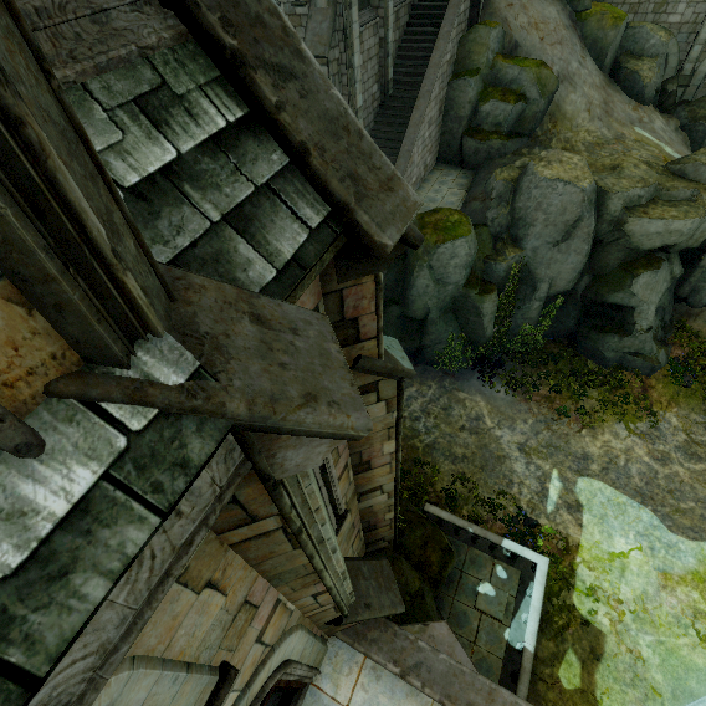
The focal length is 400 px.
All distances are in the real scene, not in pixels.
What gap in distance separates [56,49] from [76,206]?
6.16ft

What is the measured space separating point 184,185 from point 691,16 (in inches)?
1152

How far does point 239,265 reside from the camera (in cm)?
265

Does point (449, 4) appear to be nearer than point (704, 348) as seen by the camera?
Yes

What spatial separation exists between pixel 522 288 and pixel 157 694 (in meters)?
17.7

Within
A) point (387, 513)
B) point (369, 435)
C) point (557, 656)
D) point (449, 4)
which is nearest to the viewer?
point (369, 435)

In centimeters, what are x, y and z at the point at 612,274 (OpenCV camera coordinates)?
(1045, -323, 1627)

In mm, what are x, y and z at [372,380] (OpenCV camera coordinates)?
(254, 369, 5429)

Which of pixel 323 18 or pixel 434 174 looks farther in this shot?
pixel 434 174

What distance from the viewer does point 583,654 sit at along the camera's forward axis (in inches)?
473

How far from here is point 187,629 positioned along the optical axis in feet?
9.07

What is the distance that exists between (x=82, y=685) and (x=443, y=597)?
42.2 feet

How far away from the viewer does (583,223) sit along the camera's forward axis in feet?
48.5

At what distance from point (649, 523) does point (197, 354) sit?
17784 millimetres

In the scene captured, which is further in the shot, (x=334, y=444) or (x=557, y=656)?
(x=557, y=656)

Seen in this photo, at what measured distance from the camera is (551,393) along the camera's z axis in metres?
18.0

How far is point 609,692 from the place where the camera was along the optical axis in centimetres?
1151

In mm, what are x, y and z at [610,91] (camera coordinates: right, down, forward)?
(12329, -12563, 18900)

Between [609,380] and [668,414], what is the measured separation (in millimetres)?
2410

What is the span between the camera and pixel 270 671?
15.5 ft

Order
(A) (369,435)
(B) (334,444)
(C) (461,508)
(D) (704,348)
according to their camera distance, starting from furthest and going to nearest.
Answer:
(D) (704,348) → (C) (461,508) → (A) (369,435) → (B) (334,444)

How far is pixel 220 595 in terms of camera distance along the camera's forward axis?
3070 mm

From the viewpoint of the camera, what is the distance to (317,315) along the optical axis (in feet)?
8.48
